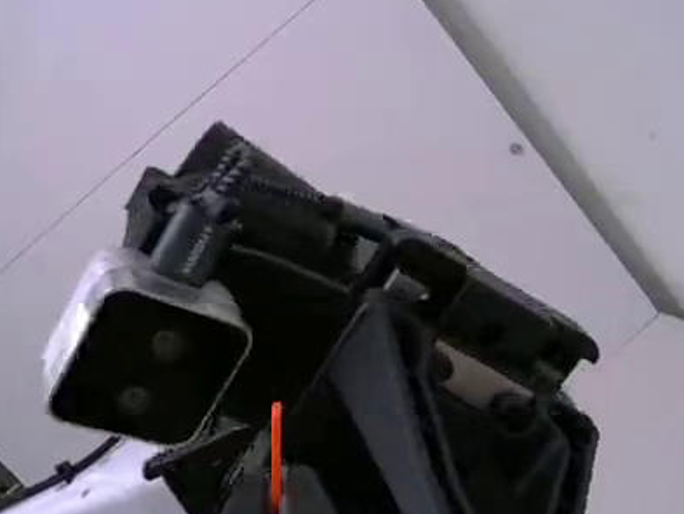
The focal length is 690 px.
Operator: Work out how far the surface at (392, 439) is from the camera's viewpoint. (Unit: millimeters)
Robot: 145 millimeters.
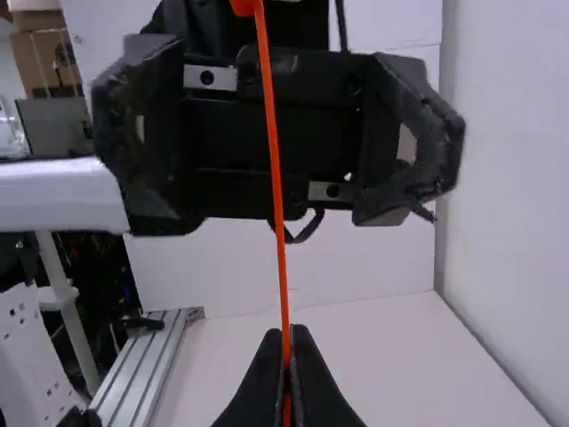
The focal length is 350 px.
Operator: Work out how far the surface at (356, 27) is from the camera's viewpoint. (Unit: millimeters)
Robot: 727 millimeters.
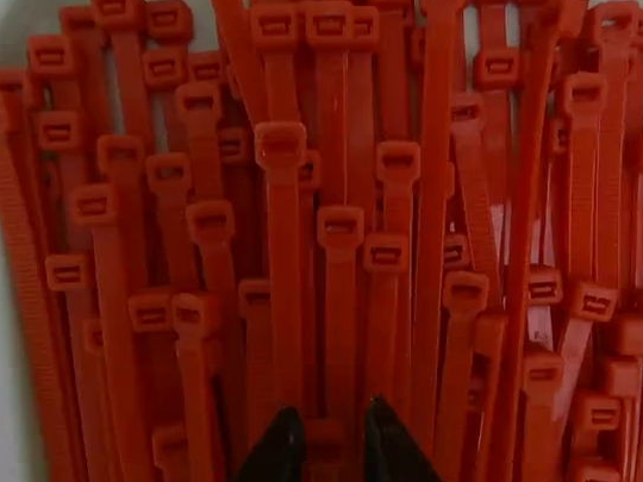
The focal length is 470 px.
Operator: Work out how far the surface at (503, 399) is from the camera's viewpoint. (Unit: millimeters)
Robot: 99 millimeters.
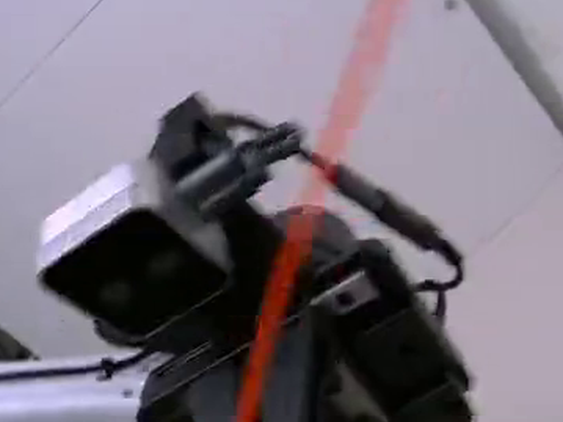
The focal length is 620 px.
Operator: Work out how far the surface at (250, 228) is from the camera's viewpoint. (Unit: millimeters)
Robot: 195 millimeters.
